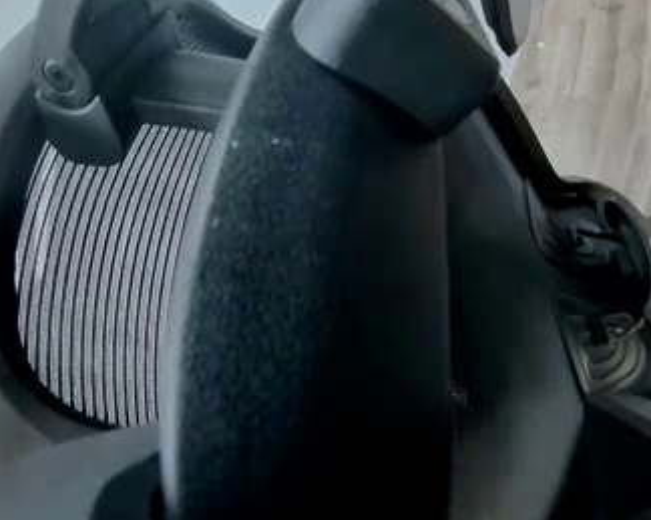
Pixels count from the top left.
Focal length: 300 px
At what distance from the camera does the spot at pixel (551, 127) appear (meters)? -> Roughly 0.958m
How much further from the camera does the spot at pixel (581, 9) appear to be than the spot at pixel (633, 47) (meters)? -> Roughly 0.220m
Depth estimate for the spot at pixel (541, 131), please. (in meters) -> Roughly 1.012m
How far from the camera would you say the spot at pixel (238, 3) is (meters)? -> Roughly 0.911m
How far back from the lens is the spot at pixel (631, 49) (meters)? -> Roughly 0.592m
